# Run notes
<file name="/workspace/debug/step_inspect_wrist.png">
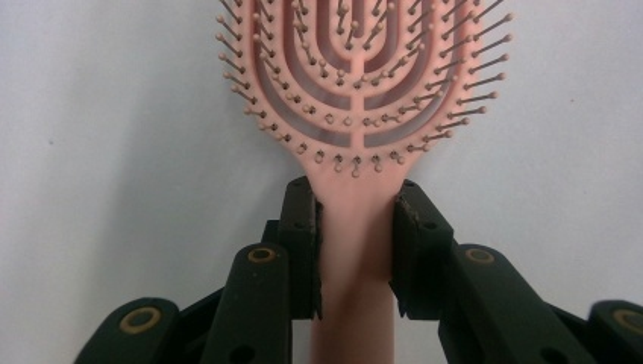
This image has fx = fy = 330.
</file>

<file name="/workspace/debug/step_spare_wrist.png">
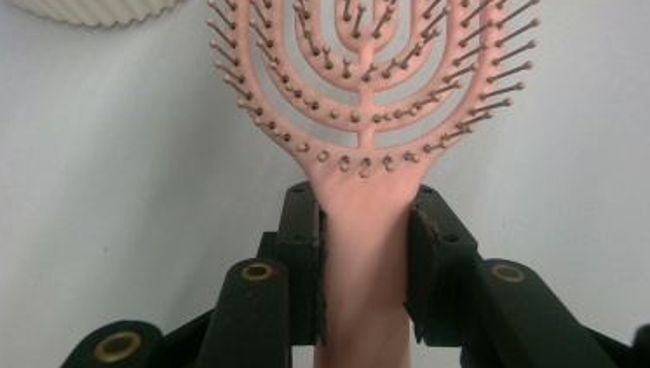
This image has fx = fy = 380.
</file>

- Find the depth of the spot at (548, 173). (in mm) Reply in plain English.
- Depth: 169 mm.
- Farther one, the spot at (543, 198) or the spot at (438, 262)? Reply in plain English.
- The spot at (543, 198) is further.
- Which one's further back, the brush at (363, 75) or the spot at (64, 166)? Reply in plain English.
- The spot at (64, 166) is further.
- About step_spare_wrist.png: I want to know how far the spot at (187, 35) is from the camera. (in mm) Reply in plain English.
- It's roughly 181 mm from the lens.
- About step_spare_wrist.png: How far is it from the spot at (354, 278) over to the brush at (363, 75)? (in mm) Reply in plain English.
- They're about 41 mm apart.
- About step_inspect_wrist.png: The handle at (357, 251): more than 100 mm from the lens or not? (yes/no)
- no
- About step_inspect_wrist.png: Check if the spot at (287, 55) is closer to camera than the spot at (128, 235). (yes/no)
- yes
